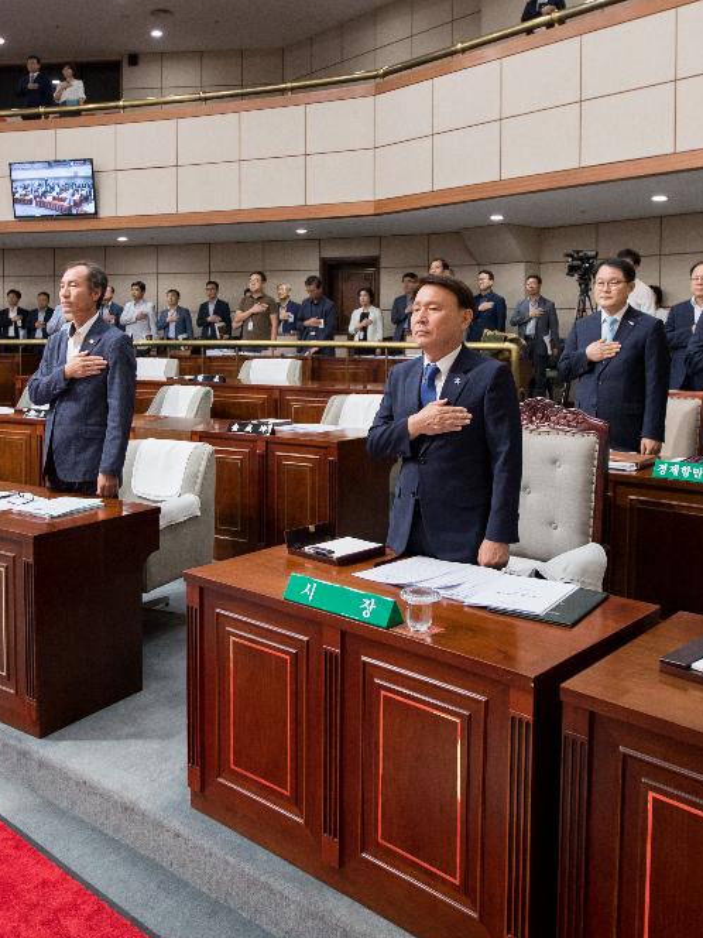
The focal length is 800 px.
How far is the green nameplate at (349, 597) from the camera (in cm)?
180.6
